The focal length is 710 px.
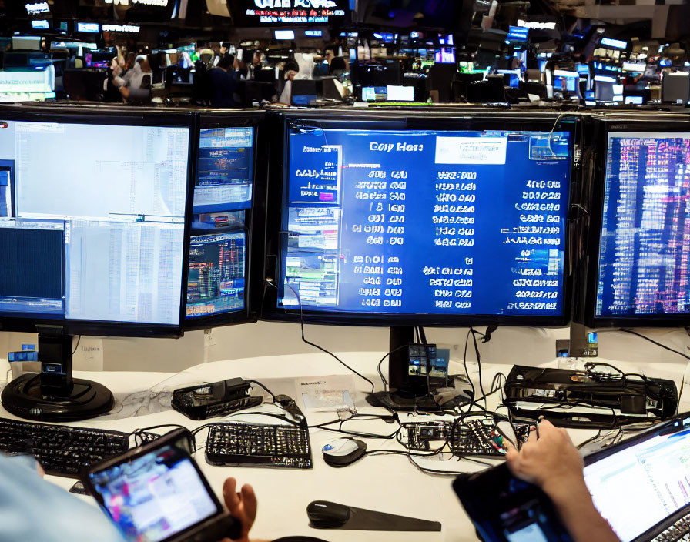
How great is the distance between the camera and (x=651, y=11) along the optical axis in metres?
12.3

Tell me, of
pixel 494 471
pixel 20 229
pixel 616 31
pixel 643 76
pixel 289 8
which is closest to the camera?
pixel 494 471

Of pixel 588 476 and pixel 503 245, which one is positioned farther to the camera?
pixel 503 245

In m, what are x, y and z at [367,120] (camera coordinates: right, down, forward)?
(0.05, -0.34, 1.62)

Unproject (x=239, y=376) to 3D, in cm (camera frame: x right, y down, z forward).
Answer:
(-28, 28, 186)

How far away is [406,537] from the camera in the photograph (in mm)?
1194

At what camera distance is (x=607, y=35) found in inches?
547

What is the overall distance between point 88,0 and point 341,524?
1325 cm

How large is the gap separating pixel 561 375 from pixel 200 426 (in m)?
0.88

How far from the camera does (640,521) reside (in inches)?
48.2

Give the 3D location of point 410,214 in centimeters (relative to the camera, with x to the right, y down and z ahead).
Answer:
(15, -13, 165)

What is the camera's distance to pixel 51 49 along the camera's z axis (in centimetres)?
1141

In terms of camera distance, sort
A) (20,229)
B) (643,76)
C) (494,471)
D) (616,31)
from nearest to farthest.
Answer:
(494,471) < (20,229) < (643,76) < (616,31)

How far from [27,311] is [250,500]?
0.84 metres

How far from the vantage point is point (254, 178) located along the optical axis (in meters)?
1.67

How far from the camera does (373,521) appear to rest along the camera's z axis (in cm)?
124

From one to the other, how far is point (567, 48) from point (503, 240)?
1362 cm

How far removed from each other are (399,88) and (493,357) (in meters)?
3.74

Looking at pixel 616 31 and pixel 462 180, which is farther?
pixel 616 31

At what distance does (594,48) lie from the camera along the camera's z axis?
45.6 ft

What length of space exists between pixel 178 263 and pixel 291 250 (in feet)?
0.88

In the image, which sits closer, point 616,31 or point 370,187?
point 370,187

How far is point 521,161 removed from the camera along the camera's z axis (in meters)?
1.63
